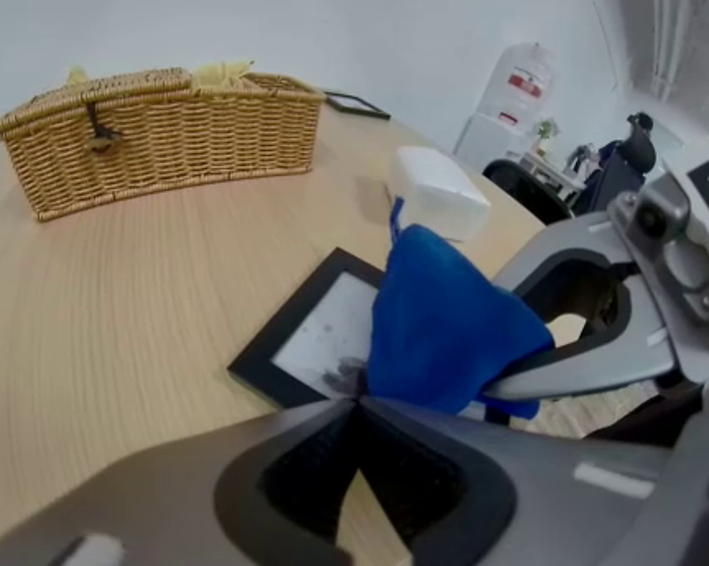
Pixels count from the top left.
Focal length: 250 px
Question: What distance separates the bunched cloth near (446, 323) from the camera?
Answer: About 10.0 cm.

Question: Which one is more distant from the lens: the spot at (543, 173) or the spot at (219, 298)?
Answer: That's the spot at (543, 173).

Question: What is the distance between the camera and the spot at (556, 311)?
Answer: Somewhere near 13.9 cm.

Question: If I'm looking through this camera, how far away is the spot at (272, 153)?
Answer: Roughly 23.6 cm.

